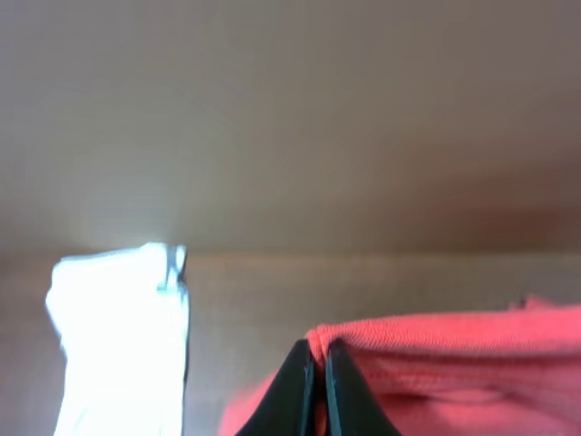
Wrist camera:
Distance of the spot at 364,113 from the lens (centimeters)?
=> 33.9 centimeters
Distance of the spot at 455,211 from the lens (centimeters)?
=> 46.5 centimeters
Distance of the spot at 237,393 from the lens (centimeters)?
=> 44.7 centimeters
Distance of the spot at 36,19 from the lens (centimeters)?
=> 27.6 centimeters
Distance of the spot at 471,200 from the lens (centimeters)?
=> 44.5 centimeters
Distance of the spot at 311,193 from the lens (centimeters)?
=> 44.1 centimeters
